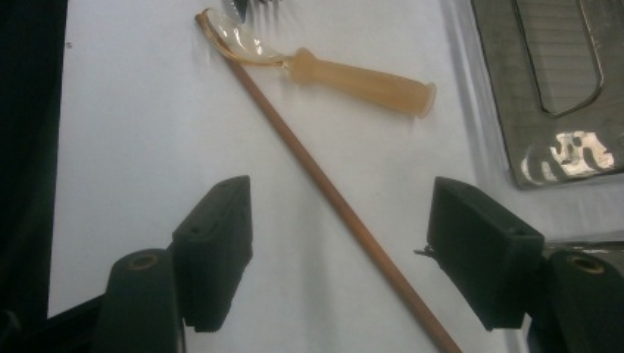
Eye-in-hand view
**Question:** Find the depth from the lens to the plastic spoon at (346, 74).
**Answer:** That's 181 mm.

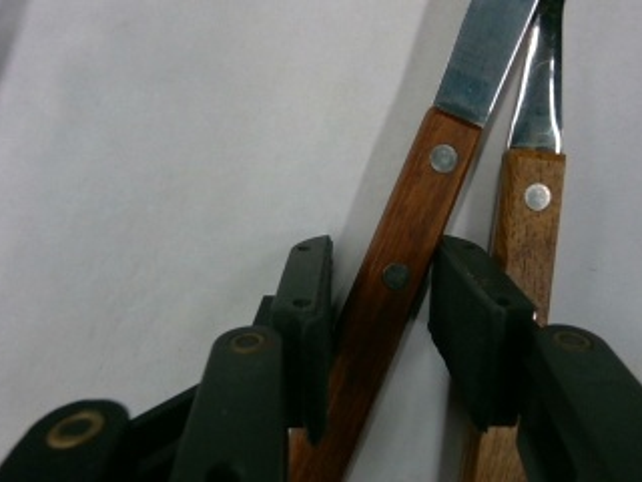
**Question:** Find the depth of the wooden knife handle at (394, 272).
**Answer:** That's 96 mm.

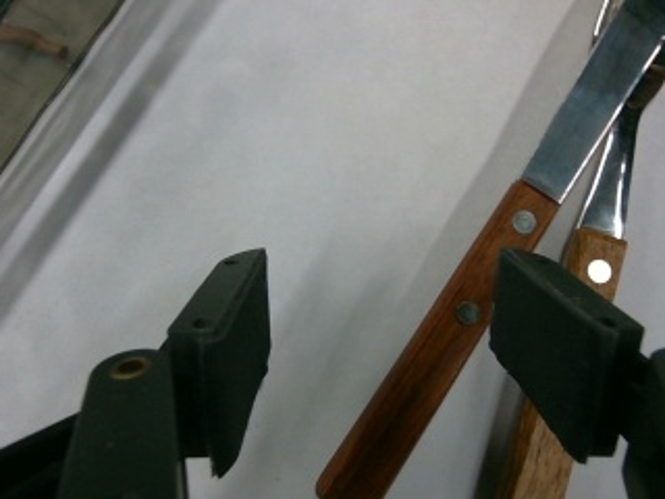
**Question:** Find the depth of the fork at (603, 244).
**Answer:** That's 118 mm.

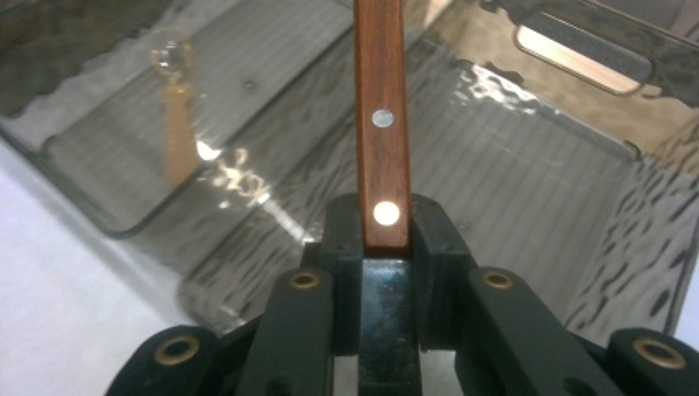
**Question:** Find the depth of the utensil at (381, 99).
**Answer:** That's 85 mm.

